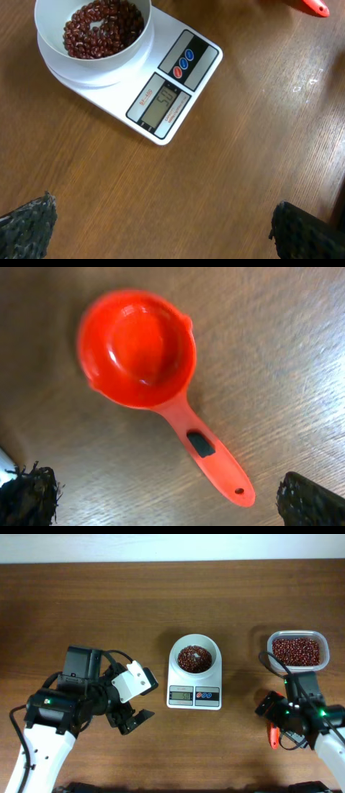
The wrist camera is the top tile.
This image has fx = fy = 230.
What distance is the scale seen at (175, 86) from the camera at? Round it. roughly 29 centimetres
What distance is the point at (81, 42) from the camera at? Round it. roughly 27 centimetres
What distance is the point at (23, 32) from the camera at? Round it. roughly 32 centimetres
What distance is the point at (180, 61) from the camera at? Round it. roughly 30 centimetres
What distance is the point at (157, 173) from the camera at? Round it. roughly 29 centimetres
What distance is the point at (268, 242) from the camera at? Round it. roughly 28 centimetres
